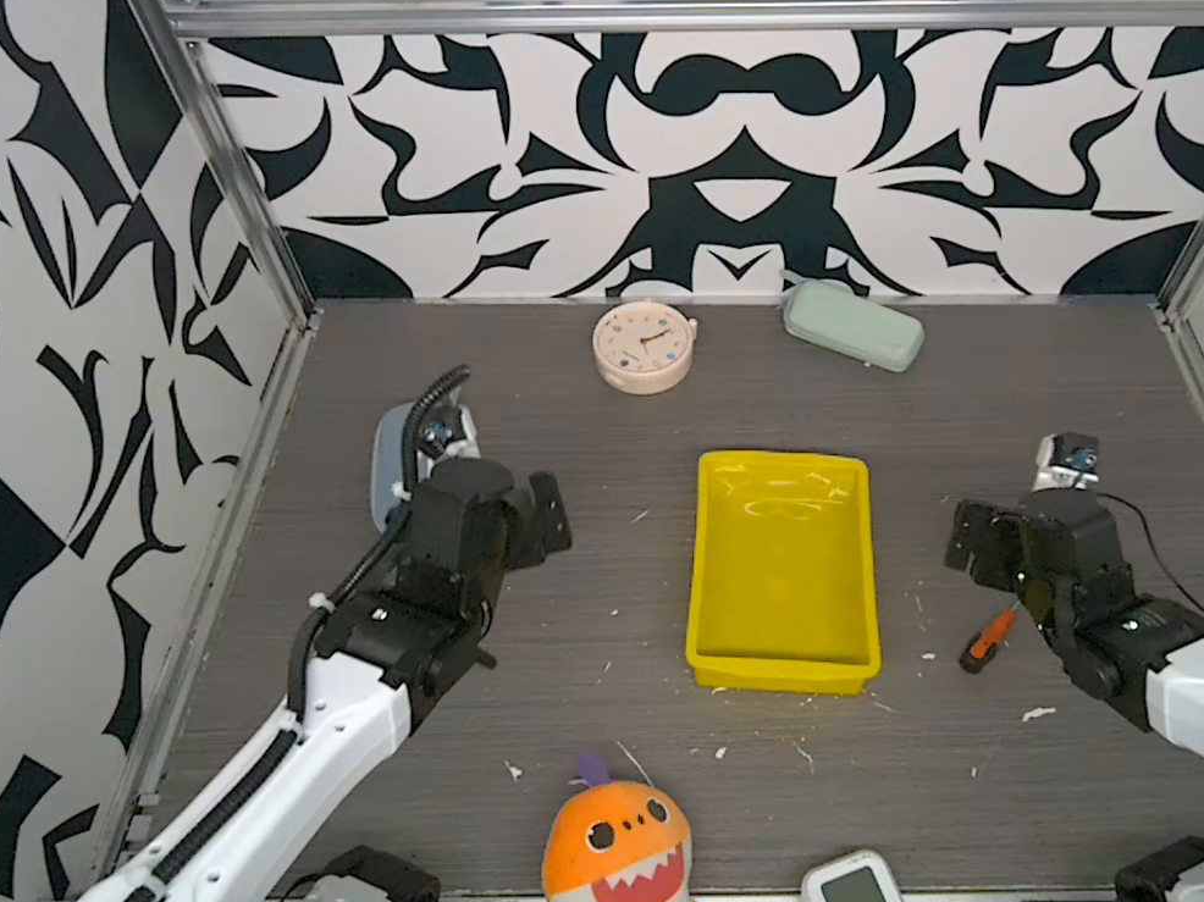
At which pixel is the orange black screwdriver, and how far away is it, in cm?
(972, 659), 90.0 cm
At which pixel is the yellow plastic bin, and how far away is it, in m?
(784, 597), 0.974 m
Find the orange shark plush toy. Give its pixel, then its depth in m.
(617, 862), 0.725 m
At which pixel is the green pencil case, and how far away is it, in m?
(885, 336), 1.167 m
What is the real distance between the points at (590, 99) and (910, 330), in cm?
48.2
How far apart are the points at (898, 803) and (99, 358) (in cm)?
85.3
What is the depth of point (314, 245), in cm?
119.6
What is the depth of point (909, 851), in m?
0.809
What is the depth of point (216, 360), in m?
1.095
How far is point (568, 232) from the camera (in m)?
1.196
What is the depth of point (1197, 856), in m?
0.668
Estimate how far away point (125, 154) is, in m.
0.909
